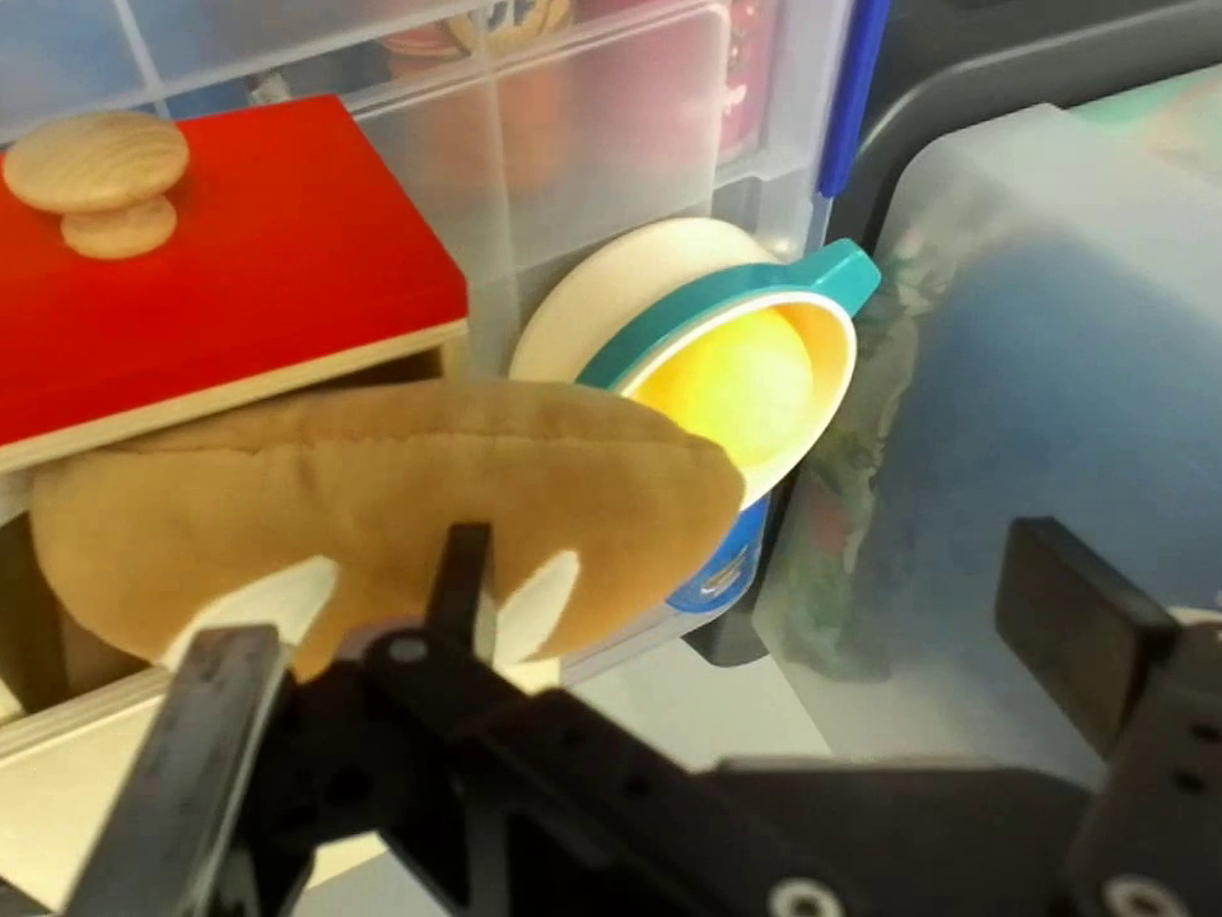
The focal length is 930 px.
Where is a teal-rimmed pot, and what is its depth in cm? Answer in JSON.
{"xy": [651, 306], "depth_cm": 30.8}
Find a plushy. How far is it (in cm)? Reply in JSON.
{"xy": [383, 489], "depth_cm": 16.4}
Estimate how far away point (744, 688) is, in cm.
80.1
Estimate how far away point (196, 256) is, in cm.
18.4
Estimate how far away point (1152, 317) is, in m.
0.373
